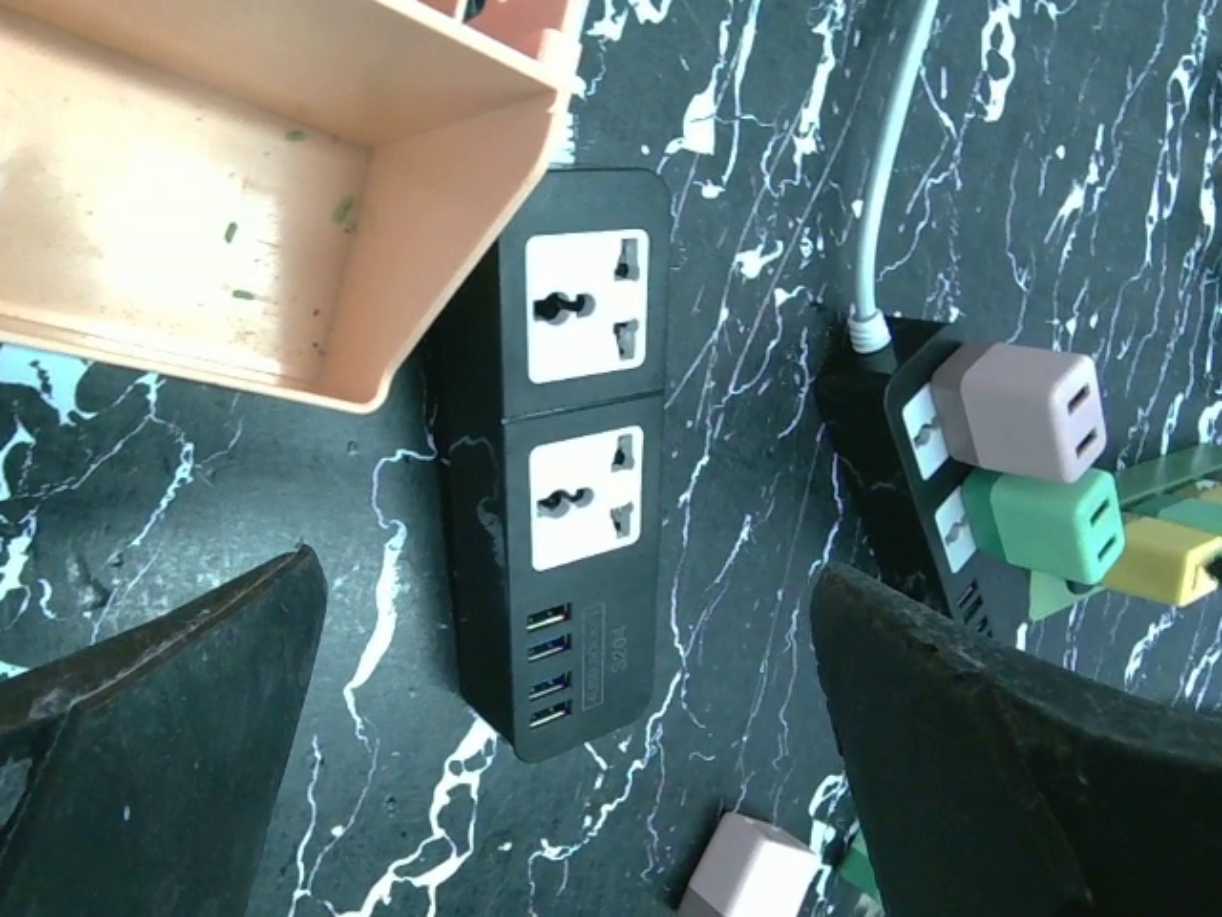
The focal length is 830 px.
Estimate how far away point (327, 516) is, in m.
0.22
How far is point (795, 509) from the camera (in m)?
0.31
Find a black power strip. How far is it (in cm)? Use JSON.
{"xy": [545, 342], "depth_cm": 19.1}
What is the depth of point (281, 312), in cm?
19.7
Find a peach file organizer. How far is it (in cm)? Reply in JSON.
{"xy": [191, 190], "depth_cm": 18.2}
